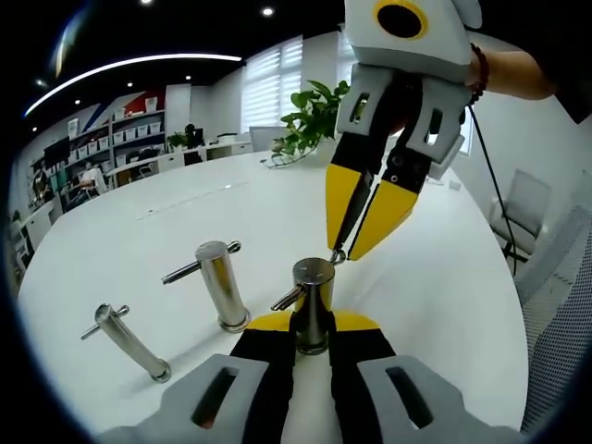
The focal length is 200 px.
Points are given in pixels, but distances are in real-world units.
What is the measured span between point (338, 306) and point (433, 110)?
153 mm

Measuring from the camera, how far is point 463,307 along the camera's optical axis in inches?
5.08

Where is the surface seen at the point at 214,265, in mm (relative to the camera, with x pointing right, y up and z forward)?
(-49, -21, 94)

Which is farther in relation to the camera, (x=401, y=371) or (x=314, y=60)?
(x=314, y=60)

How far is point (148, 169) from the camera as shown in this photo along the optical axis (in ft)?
9.555

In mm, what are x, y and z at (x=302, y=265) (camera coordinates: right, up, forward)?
(-3, -19, 96)

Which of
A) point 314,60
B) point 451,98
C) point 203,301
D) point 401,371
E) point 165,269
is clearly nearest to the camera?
point 401,371

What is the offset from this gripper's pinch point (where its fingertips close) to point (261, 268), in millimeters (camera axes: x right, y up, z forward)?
(-49, 16, 70)

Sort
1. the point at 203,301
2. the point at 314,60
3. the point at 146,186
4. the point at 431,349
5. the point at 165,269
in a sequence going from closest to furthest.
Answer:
the point at 431,349 < the point at 203,301 < the point at 165,269 < the point at 146,186 < the point at 314,60

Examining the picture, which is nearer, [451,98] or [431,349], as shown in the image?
[451,98]

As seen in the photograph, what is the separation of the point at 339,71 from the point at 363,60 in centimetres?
287.2

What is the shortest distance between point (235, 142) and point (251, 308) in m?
3.379

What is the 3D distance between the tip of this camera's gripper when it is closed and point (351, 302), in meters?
0.048

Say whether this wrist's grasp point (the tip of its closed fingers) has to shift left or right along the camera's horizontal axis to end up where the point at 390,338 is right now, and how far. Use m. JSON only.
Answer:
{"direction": "right", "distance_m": 0.056}

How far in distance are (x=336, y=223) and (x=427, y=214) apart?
1.020ft

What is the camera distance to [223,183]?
0.471 metres

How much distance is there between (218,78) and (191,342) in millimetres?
6122

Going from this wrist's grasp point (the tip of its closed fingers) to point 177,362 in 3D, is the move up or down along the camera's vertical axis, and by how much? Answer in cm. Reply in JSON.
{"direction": "down", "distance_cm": 3.4}

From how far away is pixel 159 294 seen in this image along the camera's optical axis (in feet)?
0.449

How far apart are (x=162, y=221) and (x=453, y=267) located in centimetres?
43.8

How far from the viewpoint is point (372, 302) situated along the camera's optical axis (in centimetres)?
15.0

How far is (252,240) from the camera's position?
0.760 feet

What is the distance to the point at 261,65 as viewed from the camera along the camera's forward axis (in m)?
2.978

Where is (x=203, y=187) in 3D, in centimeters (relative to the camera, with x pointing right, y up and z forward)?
(-26.8, 9.8, 44.5)

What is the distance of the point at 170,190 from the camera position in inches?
17.41

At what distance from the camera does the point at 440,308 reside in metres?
0.134

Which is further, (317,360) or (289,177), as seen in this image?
(289,177)
